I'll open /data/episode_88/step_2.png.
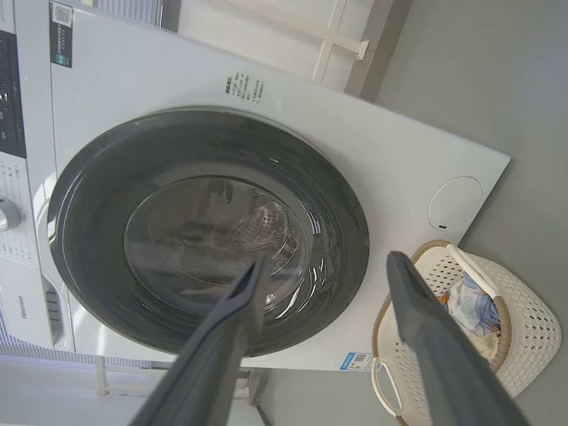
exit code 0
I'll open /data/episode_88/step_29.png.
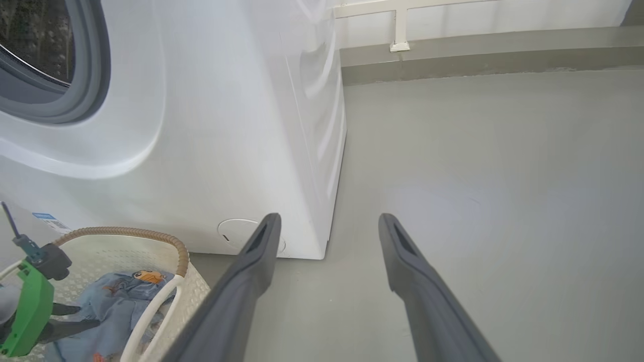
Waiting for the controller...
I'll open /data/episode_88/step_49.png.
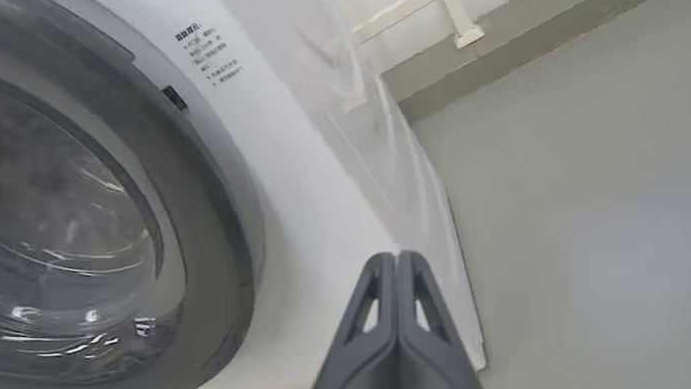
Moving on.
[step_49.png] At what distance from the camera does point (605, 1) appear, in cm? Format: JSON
{"estimate_cm": 105.4}
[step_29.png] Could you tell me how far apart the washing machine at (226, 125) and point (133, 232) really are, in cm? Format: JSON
{"estimate_cm": 26.9}
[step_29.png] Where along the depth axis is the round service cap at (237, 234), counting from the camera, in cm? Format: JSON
{"estimate_cm": 37.8}
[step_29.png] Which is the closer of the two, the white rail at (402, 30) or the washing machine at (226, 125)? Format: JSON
{"estimate": "washing machine"}
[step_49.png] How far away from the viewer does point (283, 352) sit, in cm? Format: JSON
{"estimate_cm": 55.0}
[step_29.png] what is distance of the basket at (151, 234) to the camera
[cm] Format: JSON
{"estimate_cm": 35.7}
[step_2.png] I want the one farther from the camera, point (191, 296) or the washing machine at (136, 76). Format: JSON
{"estimate": "point (191, 296)"}
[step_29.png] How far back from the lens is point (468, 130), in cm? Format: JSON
{"estimate_cm": 62.9}
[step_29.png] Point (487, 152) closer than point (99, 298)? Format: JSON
{"estimate": false}
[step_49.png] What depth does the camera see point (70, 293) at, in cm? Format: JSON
{"estimate_cm": 55.2}
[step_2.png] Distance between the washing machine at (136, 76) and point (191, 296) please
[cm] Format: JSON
{"estimate_cm": 37.0}
